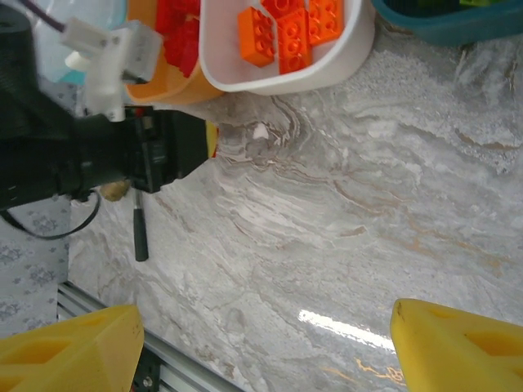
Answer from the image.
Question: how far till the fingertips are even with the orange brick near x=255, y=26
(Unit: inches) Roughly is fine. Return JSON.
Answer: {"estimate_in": 11}

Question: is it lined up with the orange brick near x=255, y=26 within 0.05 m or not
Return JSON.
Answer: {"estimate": false}

